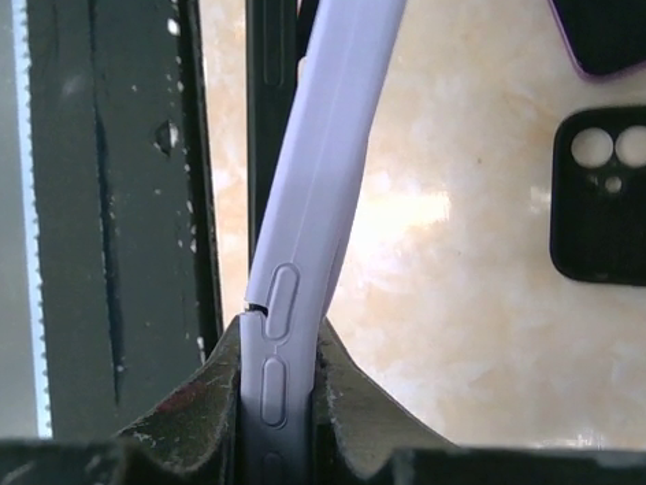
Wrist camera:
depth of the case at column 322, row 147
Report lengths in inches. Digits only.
3.3

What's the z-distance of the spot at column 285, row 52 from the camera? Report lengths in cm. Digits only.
8.3

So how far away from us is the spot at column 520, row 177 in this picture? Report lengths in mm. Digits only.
277

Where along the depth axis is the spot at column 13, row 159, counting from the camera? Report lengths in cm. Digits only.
38.4

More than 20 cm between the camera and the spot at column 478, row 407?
Yes

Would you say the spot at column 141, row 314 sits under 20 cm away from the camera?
No

